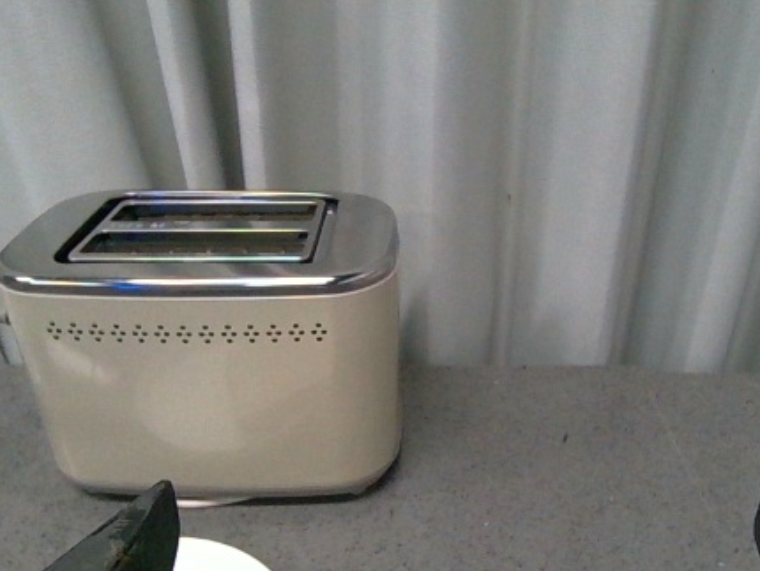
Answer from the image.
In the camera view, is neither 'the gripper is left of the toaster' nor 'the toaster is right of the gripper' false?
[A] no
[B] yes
A

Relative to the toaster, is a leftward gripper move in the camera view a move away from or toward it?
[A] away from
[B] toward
B

